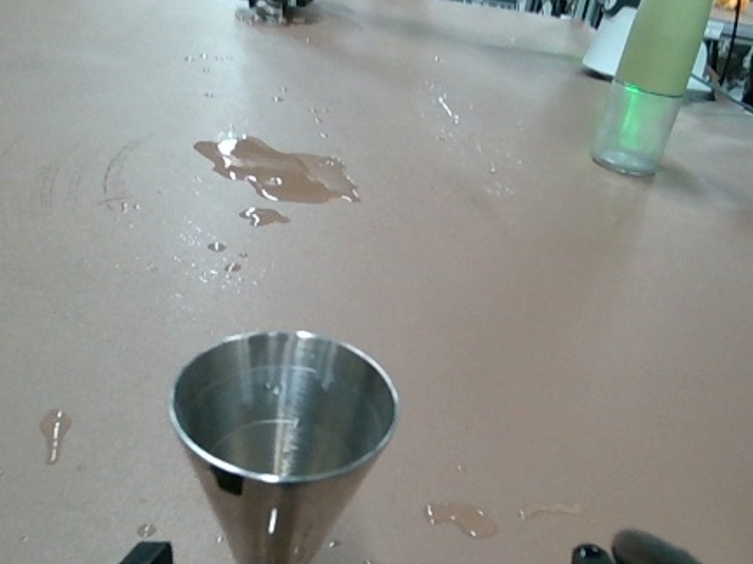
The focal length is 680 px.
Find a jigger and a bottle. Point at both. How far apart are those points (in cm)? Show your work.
Jigger: pixel (283, 484), depth ≈ 12.5 cm
Bottle: pixel (658, 47), depth ≈ 64.0 cm
Gap in the image plane ≈ 39.0 cm
Depth gap = 64.0 − 12.5 = 51.5 cm
Straight-line distance = √(gap in the image plane² + depth gap²) = √(39.0² + 51.5²) = 64.6 cm
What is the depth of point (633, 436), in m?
0.340
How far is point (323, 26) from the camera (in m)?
1.113
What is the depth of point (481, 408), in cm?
33.9
